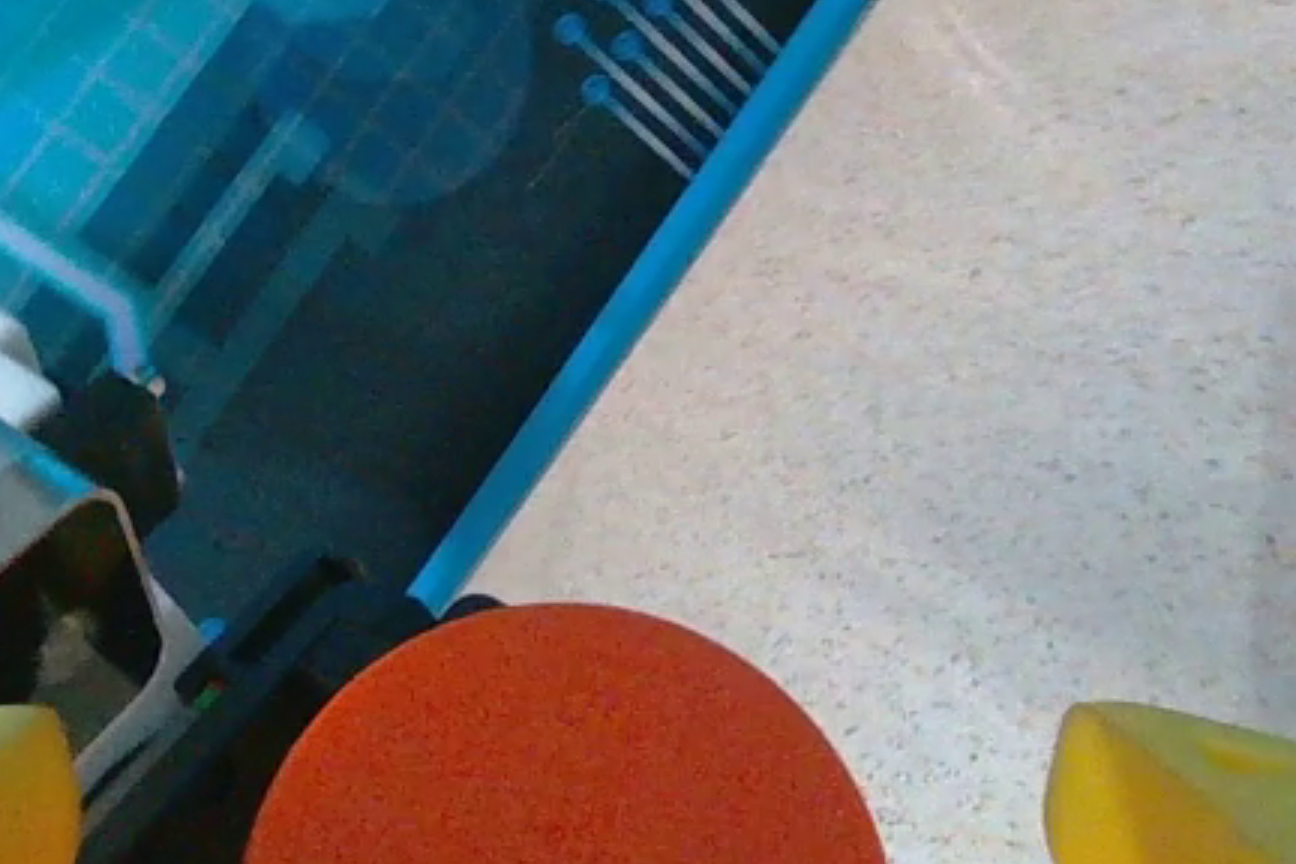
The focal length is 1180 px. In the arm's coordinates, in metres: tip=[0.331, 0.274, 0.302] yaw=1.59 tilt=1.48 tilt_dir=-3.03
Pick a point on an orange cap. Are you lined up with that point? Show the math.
Orange cap: at (559, 820)
Spot straight below the gripper: (558, 766)
Offset right in the picture ≈ 0.001 m
Offset up in the picture ≈ -0.006 m
Picture right, in the arm's axes = (cos(yaw), sin(yaw)) = (cos(1.59), sin(1.59)) = (-0.019, 1.000)
Picture up, in the arm's axes = (-sin(yaw), cos(yaw)) = (-1.000, -0.019)
Move = offset right × picture right + offset up × picture up = 0.001 × (-0.019, 1.000) + (-0.006) × (-1.000, -0.019) = (0.006, 0.001) m
New position = tip + move = (0.331, 0.274) + (0.006, 0.001) = (0.337, 0.275) m
Length of the move = √(0.006² + 0.001²) = 0.006 m
Lined up (within 0.02 m)? 0.006 < 0.02, so yes
